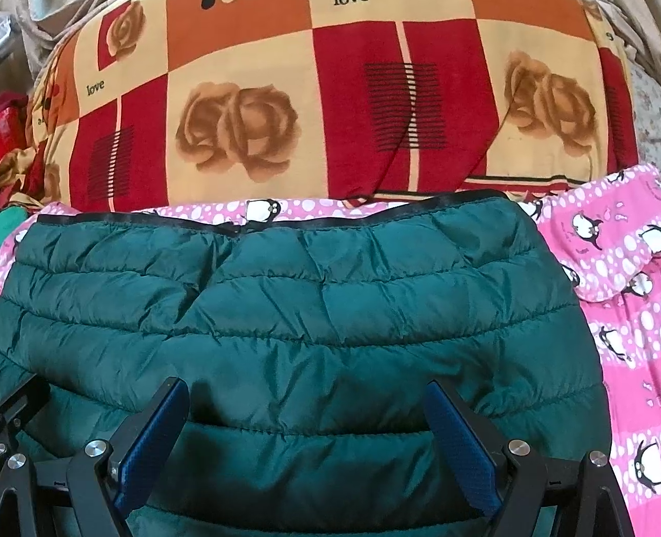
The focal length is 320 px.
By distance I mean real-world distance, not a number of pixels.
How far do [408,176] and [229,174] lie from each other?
258mm

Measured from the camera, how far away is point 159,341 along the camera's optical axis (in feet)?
0.436

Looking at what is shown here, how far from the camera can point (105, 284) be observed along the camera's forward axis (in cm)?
16.1

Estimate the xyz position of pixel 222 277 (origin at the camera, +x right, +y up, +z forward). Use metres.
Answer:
(-0.062, -0.005, 0.175)

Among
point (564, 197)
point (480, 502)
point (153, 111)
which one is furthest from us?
point (153, 111)

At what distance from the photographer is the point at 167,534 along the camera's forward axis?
7.9 cm

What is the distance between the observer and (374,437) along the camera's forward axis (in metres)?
0.114

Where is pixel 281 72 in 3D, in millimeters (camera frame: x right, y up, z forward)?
(-65, 296, 404)

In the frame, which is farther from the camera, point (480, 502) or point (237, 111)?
point (237, 111)

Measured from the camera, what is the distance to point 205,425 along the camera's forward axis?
11.2 cm

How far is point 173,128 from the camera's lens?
44.3 cm

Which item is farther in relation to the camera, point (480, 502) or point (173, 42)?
point (173, 42)

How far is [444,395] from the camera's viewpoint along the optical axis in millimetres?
97

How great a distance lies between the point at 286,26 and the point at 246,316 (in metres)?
0.463

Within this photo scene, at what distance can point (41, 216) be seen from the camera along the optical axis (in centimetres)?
21.2

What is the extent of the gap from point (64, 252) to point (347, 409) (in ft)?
0.781

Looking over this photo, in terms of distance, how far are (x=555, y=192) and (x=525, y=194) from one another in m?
0.052

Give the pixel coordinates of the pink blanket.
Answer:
[647,341]
